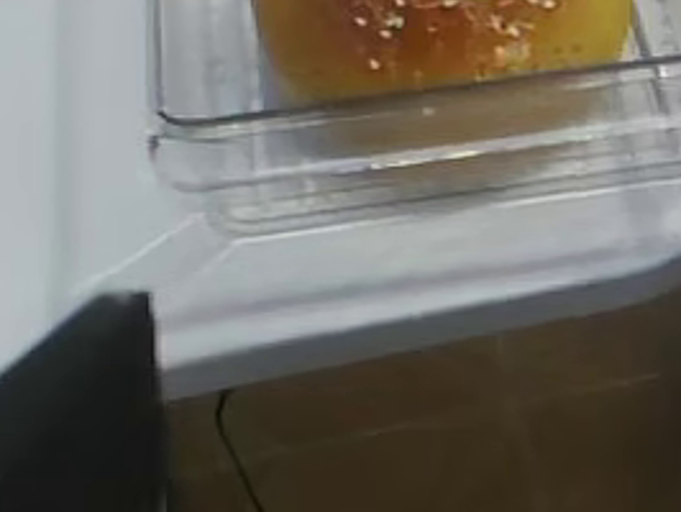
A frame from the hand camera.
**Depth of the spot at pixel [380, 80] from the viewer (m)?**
Approximately 0.275 meters.

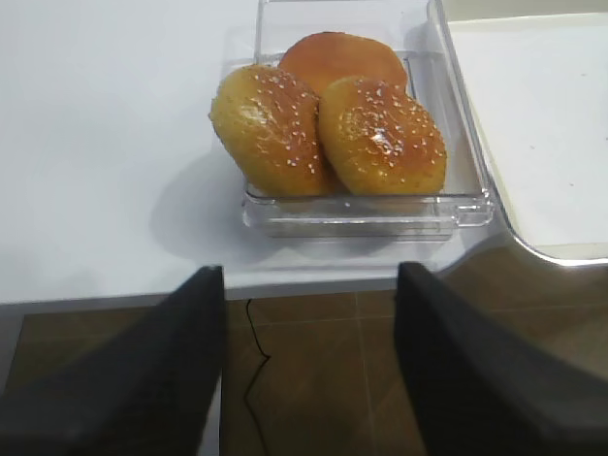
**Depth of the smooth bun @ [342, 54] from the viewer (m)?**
Approximately 0.349 meters.

